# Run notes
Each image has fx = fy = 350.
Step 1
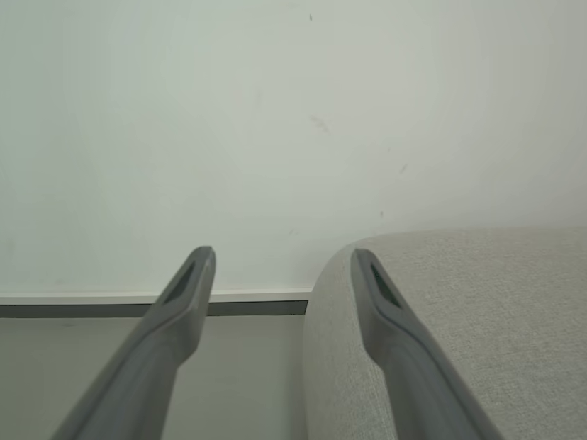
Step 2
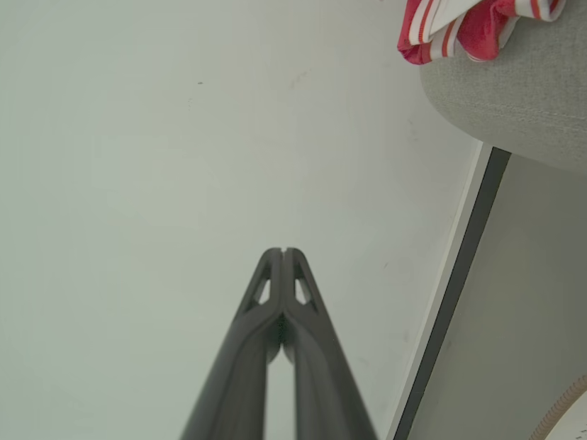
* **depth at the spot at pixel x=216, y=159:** 24.9 inches.
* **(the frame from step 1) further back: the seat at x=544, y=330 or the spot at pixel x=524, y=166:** The spot at pixel x=524, y=166.
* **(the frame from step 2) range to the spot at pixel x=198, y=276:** 28.2 inches.
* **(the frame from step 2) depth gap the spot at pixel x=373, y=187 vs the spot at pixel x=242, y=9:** 4.9 inches.
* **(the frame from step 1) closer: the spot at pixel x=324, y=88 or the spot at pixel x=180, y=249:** The spot at pixel x=324, y=88.
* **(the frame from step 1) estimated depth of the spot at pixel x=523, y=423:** 8.0 inches.
